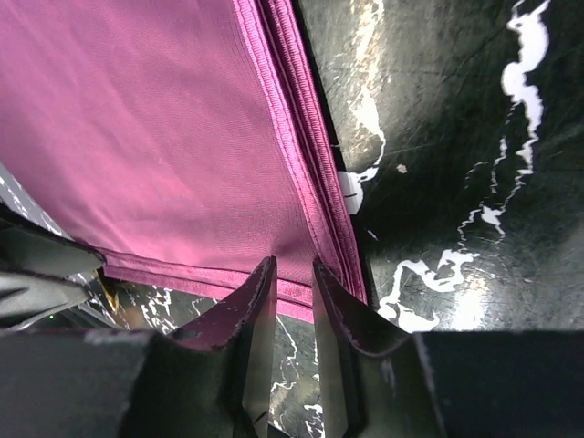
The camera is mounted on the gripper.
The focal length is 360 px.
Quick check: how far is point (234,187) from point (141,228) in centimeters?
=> about 10.2 centimetres
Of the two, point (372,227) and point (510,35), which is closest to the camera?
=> point (510,35)
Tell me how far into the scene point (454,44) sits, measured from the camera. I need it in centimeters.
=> about 8.3 centimetres
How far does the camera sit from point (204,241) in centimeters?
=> about 19.3 centimetres
